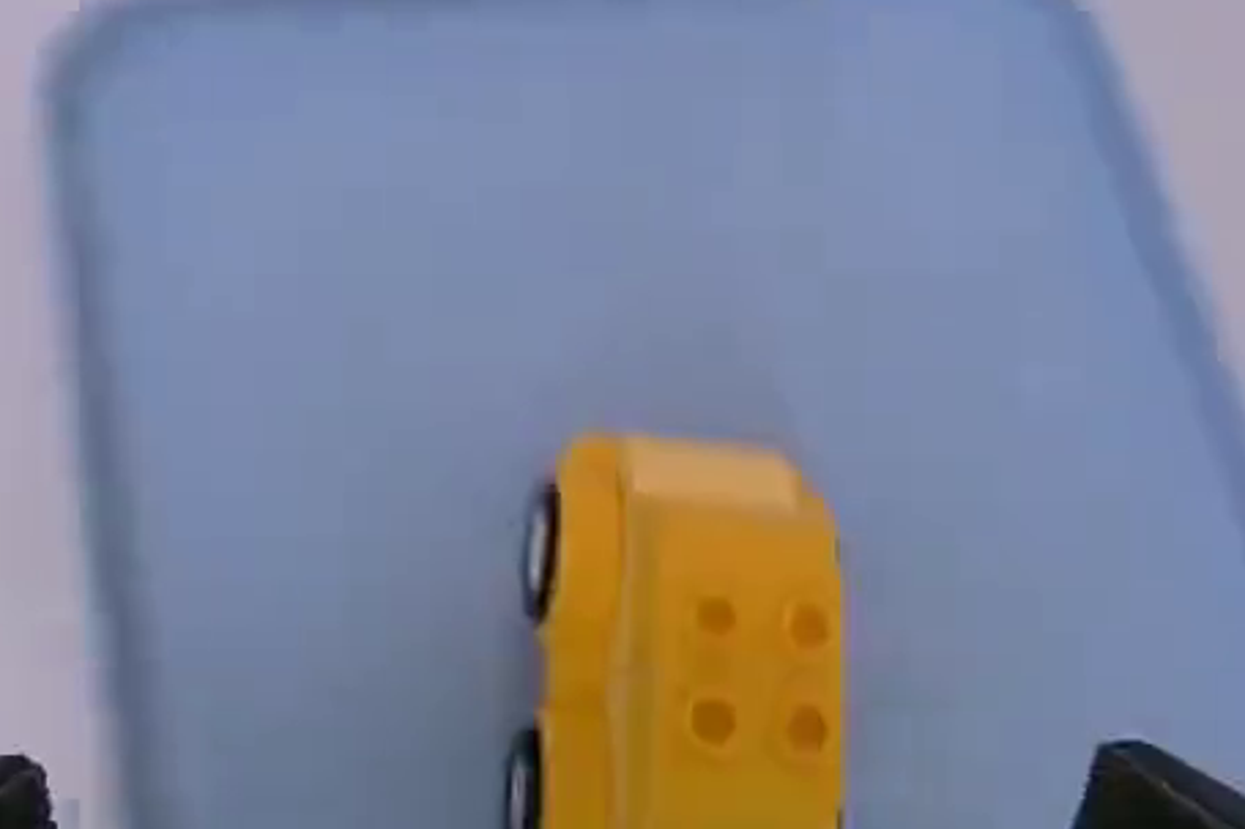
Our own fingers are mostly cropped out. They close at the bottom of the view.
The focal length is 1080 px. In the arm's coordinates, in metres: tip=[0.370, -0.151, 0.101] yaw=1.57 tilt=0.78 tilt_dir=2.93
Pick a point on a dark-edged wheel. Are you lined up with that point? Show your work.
Dark-edged wheel: at (521, 813)
Going straight down, the gripper lands at: (442, 780)
Gap right in the image ≈ 0.014 m
Gap up in the image ≈ -0.006 m
Image right, in the arm's axes = (cos(yaw), sin(yaw)) = (cos(1.57), sin(1.57)) = (0.001, 1.000)
Image up, in the arm's axes = (-sin(yaw), cos(yaw)) = (-1.000, 0.001)
Move = gap right × image right + gap up × image up = 0.014 × (0.001, 1.000) + (-0.006) × (-1.000, 0.001) = (0.006, 0.014) m
New position = tip + move = (0.370, -0.151) + (0.006, 0.014) = (0.376, -0.137) m
Distance to move = √(0.006² + 0.014²) = 0.015 m
Lined up (within 0.02 m)? 0.015 < 0.02, so yes
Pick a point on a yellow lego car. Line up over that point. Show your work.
Yellow lego car: at (674, 781)
Going straight down, the gripper lands at: (442, 780)
Gap right in the image ≈ 0.034 m
Gap up in the image ≈ 0.001 m
Image right, in the arm's axes = (cos(yaw), sin(yaw)) = (cos(1.57), sin(1.57)) = (0.001, 1.000)
Image up, in the arm's axes = (-sin(yaw), cos(yaw)) = (-1.000, 0.001)
Move = gap right × image right + gap up × image up = 0.034 × (0.001, 1.000) + 0.001 × (-1.000, 0.001) = (-0.001, 0.034) m
New position = tip + move = (0.370, -0.151) + (-0.001, 0.034) = (0.369, -0.117) m
Distance to move = √((-0.001)² + 0.034²) = 0.034 m
Already lined up (within 0.02 m)? 0.034 ≥ 0.02, so no
